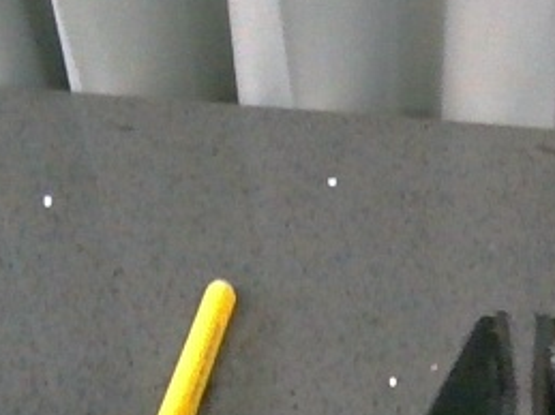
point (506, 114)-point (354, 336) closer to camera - point (354, 336)
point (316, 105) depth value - 60 centimetres
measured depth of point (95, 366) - 42 centimetres
